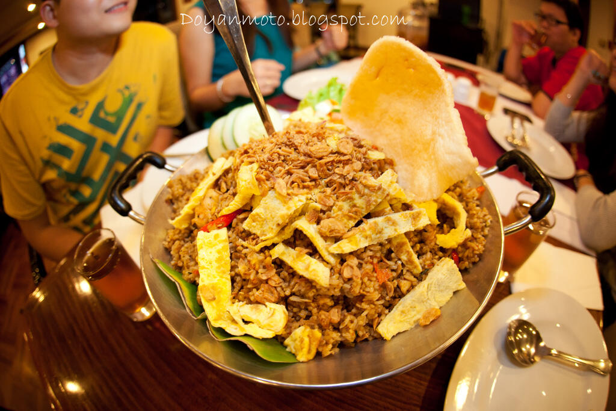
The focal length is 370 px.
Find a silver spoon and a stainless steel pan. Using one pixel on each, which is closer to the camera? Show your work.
Silver spoon: at (537, 348), depth ≈ 46.8 cm
Stainless steel pan: at (345, 360), depth ≈ 41.0 cm
Comparison: 41.0 < 46.8
Closer to the camera: stainless steel pan
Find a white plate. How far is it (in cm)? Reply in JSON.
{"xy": [536, 148], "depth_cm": 83.6}
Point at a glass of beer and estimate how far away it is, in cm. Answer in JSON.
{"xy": [112, 273], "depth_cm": 51.9}
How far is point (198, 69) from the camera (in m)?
1.006
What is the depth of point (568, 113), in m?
0.884
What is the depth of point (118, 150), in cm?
84.5
